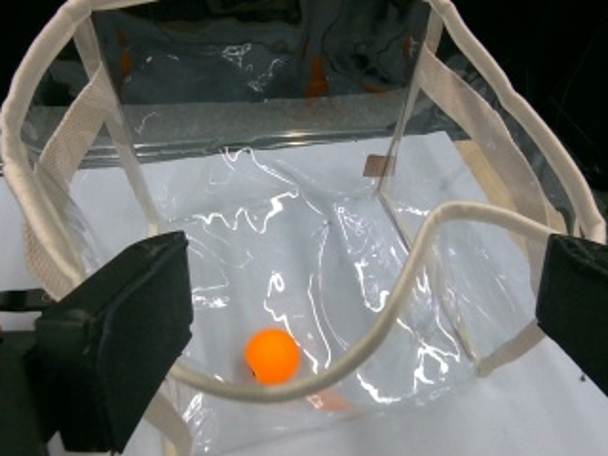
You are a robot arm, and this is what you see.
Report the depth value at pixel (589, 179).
54.0 inches
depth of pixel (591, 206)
6.6 inches
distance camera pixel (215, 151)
16.8 inches
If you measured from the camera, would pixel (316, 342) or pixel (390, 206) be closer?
pixel (316, 342)
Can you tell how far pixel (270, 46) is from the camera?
12.2 inches
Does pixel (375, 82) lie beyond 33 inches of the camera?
no
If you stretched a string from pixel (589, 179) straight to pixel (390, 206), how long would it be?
52.2 inches
